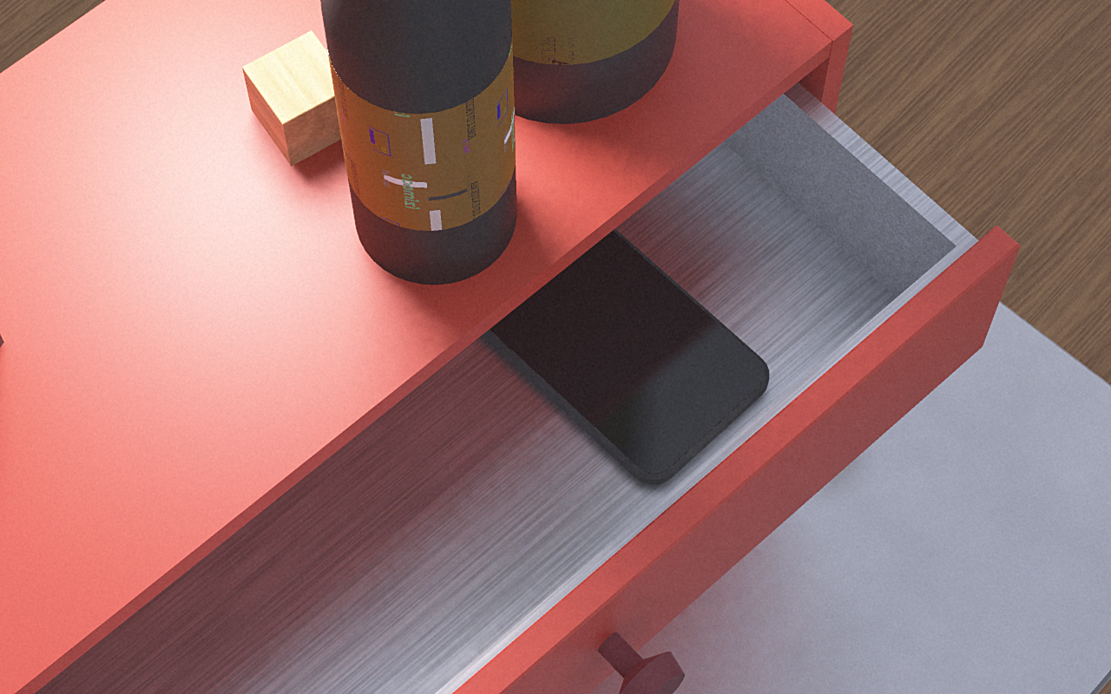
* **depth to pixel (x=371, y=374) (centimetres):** 80.9
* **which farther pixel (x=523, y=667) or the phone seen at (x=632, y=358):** phone seen at (x=632, y=358)
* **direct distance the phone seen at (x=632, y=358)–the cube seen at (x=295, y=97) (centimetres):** 17.9
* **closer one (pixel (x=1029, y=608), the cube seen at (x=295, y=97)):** cube seen at (x=295, y=97)
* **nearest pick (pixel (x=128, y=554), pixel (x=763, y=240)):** pixel (x=128, y=554)
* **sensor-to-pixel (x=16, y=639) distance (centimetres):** 76.4
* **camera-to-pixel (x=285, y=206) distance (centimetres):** 84.0
